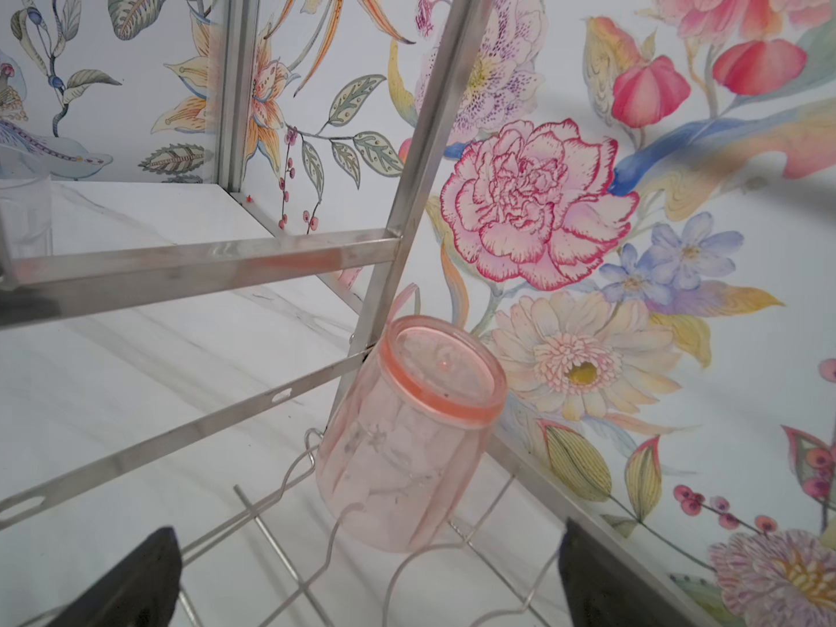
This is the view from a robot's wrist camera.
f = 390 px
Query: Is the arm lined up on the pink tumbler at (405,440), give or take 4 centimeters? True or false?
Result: true
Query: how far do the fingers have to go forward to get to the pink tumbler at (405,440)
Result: Approximately 0.055 meters.
